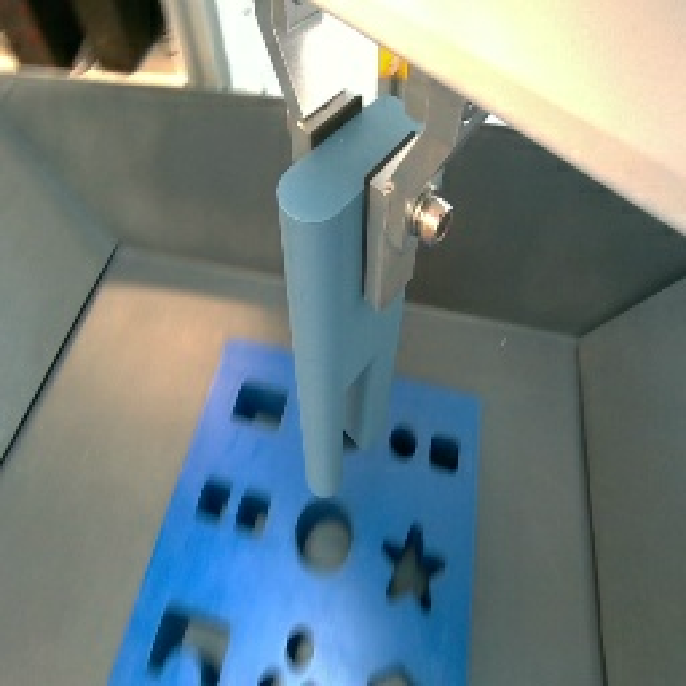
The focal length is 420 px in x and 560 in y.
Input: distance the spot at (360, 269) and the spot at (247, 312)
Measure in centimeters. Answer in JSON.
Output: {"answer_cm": 34.5}
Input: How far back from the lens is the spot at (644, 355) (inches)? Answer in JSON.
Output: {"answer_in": 14.4}
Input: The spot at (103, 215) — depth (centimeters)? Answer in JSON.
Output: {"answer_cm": 49.8}
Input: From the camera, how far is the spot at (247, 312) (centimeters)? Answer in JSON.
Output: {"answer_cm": 46.6}
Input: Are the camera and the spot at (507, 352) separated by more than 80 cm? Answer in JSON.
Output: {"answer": false}
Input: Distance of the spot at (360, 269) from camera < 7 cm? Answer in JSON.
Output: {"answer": false}
